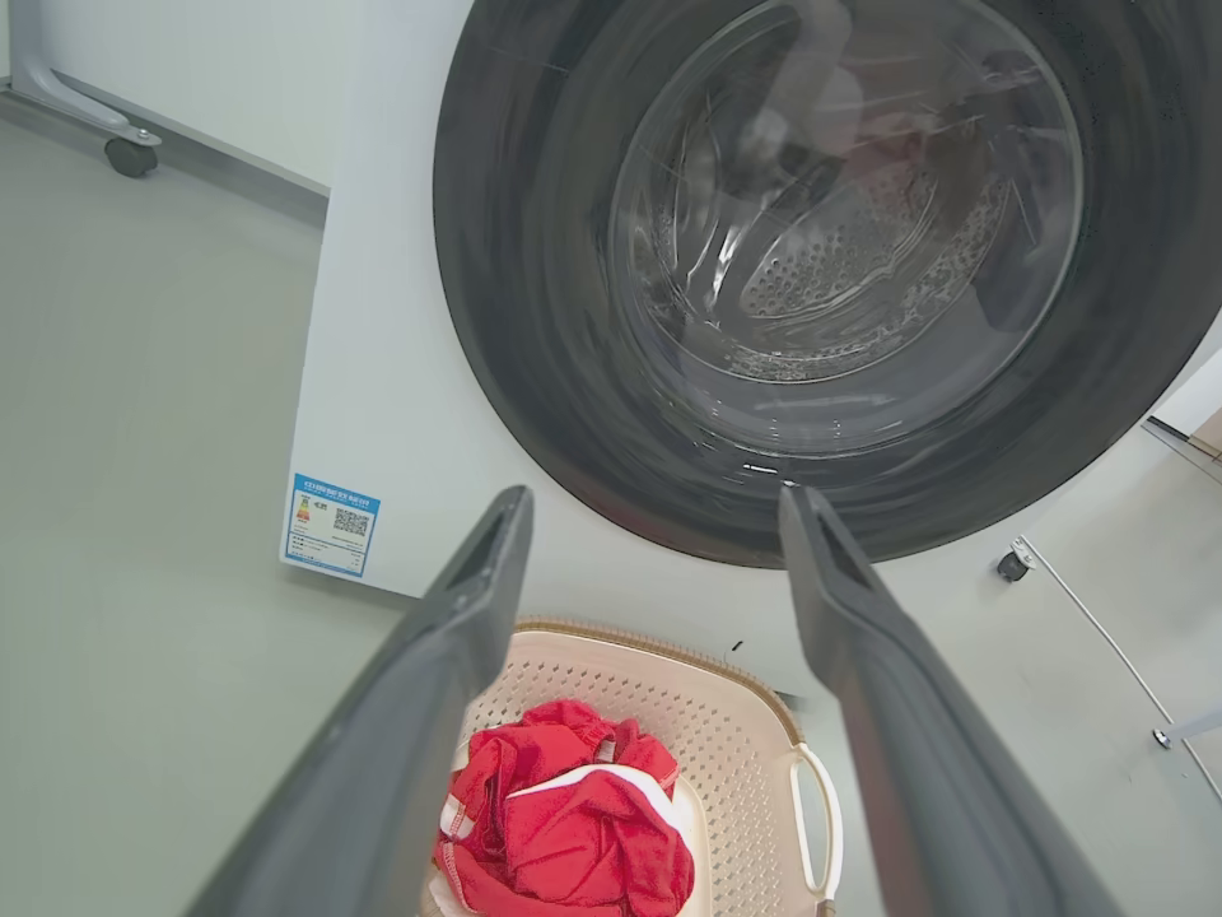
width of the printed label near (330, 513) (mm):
70
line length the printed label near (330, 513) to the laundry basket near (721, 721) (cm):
38.8
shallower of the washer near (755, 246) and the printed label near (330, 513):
washer
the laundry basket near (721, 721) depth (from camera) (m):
0.556
